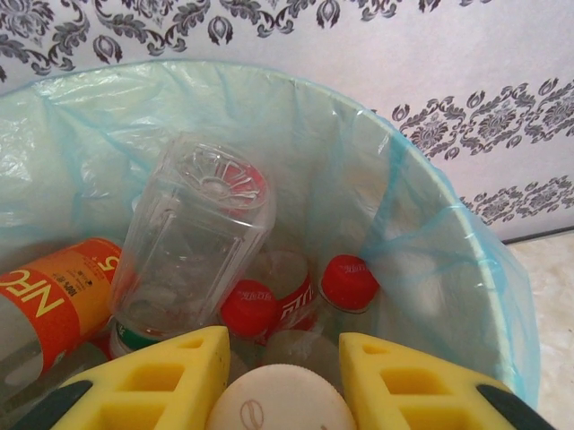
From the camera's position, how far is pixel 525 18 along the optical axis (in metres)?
0.218

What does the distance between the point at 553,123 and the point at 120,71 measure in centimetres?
34.4

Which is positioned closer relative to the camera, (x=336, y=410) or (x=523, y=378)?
(x=336, y=410)

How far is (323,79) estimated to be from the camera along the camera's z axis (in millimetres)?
224

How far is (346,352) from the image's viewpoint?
83 mm

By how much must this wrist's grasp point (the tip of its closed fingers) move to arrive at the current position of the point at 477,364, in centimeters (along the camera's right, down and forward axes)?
(6.0, 1.1, 1.5)

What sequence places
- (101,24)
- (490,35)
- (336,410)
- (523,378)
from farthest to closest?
(490,35)
(101,24)
(523,378)
(336,410)

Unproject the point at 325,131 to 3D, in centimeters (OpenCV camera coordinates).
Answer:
(2.3, -4.5, 18.3)

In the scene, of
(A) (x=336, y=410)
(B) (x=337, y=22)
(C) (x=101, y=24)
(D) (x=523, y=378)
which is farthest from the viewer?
(B) (x=337, y=22)

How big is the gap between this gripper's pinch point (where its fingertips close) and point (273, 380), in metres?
0.022

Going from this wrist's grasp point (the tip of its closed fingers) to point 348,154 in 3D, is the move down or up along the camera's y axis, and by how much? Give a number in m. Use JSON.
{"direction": "up", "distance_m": 0.066}

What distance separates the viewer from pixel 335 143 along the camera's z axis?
181 mm

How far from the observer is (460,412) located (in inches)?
2.29

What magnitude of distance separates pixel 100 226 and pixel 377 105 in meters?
0.206

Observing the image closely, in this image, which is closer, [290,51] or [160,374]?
[160,374]

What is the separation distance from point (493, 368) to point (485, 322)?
0.043ft

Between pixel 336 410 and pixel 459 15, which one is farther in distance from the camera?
pixel 459 15

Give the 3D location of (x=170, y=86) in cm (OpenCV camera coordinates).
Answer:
(-6.0, -7.1, 19.1)

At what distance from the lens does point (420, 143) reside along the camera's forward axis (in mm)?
290

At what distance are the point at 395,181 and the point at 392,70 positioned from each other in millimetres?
112

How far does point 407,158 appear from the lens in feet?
0.472

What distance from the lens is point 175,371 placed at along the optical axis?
0.232ft

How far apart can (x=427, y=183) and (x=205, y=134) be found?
131 millimetres

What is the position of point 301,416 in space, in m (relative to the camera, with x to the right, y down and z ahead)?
(0.004, 0.038, 0.068)

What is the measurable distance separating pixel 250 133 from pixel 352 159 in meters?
0.066

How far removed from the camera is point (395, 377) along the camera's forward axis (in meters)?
0.070

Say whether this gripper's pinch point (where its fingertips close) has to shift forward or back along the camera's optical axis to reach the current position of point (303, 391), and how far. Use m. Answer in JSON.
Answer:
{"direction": "back", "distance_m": 0.023}
